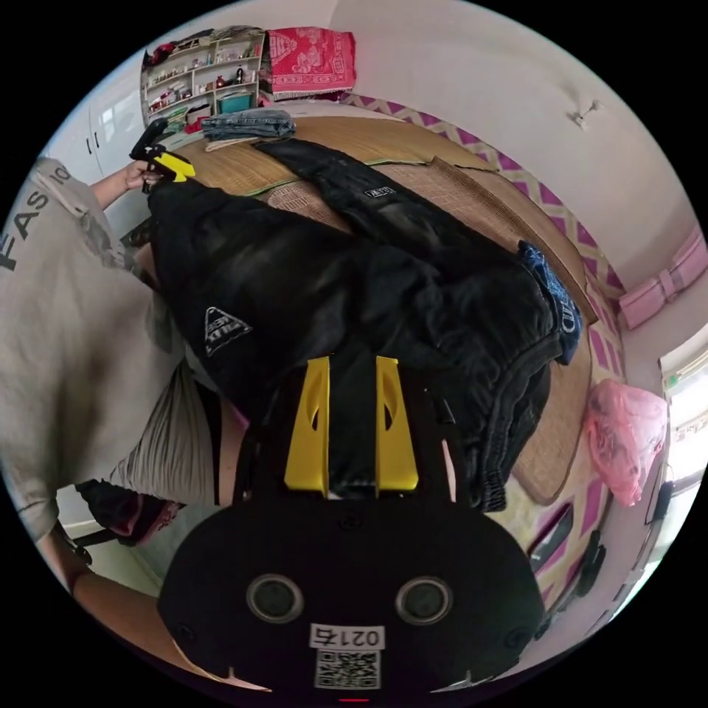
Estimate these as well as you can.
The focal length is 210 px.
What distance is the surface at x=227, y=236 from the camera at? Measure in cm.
31.6 cm

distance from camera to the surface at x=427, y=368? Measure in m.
0.291 m

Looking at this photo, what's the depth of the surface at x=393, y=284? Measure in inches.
12.6 in

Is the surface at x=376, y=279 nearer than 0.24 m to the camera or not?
no

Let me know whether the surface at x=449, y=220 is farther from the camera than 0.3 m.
yes

